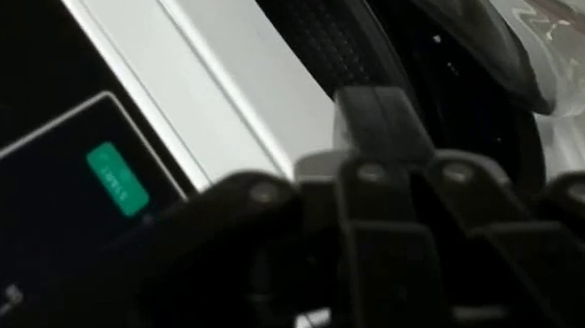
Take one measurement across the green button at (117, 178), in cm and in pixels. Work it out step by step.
Real size ≈ 2.4 cm
Opposite edges: (95, 148), (141, 211)
Size in pixels = sqrt((141 - 95)^2 + (211 - 148)^2) = 78 px
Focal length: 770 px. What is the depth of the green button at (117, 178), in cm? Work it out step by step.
Depth = focal length * real size / size in pixels = 770 * 2.4 / 78 = 23.7 cm
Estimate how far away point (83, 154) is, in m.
0.235
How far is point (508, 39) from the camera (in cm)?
46.9
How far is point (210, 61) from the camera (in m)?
0.295
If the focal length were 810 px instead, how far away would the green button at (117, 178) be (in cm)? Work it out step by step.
Depth = focal length * real size / size in pixels = 810 * 2.4 / 78 = 24.9 cm
